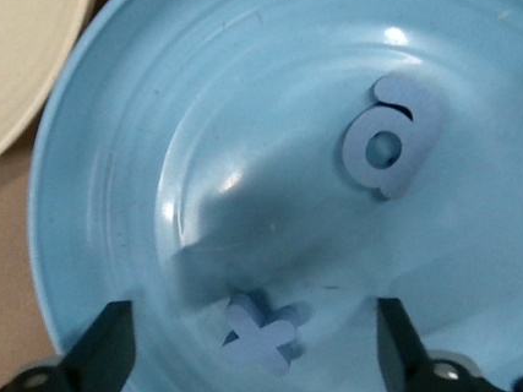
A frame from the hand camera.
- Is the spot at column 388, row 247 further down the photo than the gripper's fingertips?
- no
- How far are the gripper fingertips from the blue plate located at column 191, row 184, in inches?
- approximately 2.0 in
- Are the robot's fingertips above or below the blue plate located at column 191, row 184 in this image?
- below
